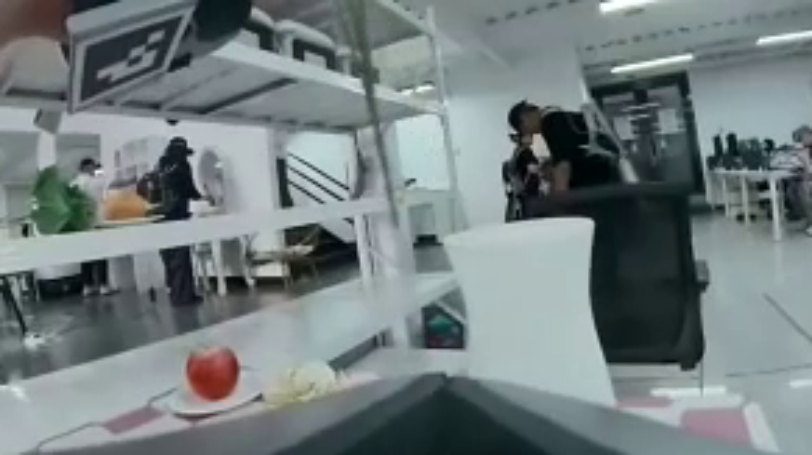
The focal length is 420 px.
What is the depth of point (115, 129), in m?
4.989
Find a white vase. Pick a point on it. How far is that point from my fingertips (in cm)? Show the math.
Where the fingertips would meet: at (427, 373), depth ≈ 10.7 cm
White vase: at (523, 274), depth ≈ 18.4 cm
Forward = object depth - fingertip depth = 18.4 - 10.7 = 7.7 cm
Right of the fingertips ≈ 3.8 cm
Down from the fingertips ≈ -0.8 cm
Distance = sqrt(forward^2 + right^2 + down^2) = sqrt(7.7^2 + 3.8^2 + (-0.8)^2) = 8.6 cm
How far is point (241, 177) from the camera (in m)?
4.149
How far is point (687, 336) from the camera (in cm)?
114.8
